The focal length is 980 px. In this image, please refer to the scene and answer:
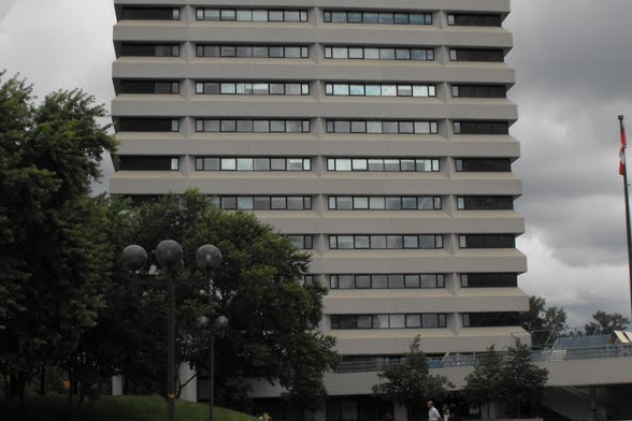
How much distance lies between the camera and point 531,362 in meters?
62.7

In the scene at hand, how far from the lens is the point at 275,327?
185ft

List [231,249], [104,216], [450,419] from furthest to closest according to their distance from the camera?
1. [450,419]
2. [231,249]
3. [104,216]

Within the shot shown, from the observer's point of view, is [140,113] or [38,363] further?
[140,113]

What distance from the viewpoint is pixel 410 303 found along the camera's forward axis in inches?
3048

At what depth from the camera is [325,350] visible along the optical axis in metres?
59.1

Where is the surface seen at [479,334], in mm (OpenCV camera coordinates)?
(12840, 9711, 77397)

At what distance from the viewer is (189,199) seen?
55879 mm

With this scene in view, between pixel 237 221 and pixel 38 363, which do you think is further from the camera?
pixel 237 221

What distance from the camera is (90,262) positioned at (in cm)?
3717

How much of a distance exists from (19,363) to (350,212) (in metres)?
45.2

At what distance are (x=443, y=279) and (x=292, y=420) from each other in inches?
644

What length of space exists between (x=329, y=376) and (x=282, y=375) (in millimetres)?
17292

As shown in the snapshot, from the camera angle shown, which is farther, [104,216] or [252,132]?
[252,132]

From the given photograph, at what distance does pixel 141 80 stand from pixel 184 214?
2580cm

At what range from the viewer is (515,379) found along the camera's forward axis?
61314mm

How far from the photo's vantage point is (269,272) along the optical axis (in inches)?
2180

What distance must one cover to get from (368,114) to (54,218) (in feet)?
155

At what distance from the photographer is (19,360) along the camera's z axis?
35.8 meters

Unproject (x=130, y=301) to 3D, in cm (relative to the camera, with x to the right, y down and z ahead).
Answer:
(-869, 425, 4601)

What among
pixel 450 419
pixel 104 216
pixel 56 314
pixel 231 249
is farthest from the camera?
pixel 450 419

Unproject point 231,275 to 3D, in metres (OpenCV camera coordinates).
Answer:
(-4.81, 3.69, 55.92)

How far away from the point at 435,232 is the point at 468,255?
3.14m
